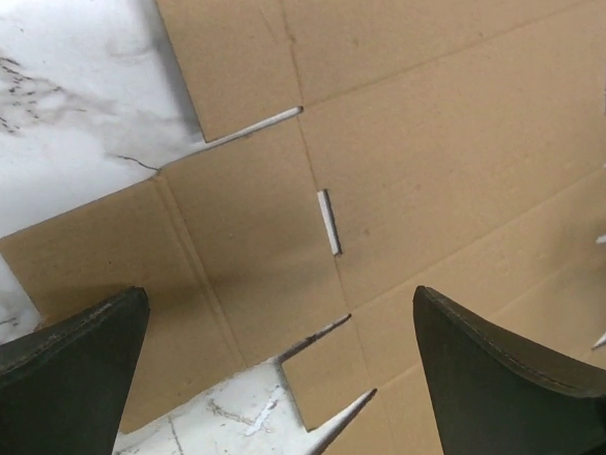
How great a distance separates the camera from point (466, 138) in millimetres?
202

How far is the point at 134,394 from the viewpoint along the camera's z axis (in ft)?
0.534

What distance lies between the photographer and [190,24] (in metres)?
0.136

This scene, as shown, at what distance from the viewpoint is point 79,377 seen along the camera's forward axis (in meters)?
0.102

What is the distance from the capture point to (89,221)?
139mm

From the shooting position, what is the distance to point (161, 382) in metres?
0.166

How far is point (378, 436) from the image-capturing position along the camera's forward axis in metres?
0.235

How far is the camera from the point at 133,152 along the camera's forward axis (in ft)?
0.457

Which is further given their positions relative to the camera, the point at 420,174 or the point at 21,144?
the point at 420,174

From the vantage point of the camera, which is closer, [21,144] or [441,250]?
[21,144]

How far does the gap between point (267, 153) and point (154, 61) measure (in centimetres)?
4.7

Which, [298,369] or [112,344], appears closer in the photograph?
[112,344]

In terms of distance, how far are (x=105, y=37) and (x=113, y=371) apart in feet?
0.305

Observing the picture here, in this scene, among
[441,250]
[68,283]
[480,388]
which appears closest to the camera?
[480,388]

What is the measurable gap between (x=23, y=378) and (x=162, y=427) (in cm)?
10.5

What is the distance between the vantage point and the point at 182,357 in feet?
0.550

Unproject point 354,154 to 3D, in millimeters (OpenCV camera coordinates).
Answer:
(20, -28, 177)

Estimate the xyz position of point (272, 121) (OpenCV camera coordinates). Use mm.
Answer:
(-10, -37, 157)

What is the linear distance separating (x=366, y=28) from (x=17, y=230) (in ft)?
0.438

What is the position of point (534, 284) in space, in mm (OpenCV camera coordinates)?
(135, 33, 260)

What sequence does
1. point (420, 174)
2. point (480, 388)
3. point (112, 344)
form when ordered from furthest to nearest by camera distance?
1. point (420, 174)
2. point (112, 344)
3. point (480, 388)

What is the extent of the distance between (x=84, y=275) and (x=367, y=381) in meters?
0.140

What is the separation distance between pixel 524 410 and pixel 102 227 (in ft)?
0.409
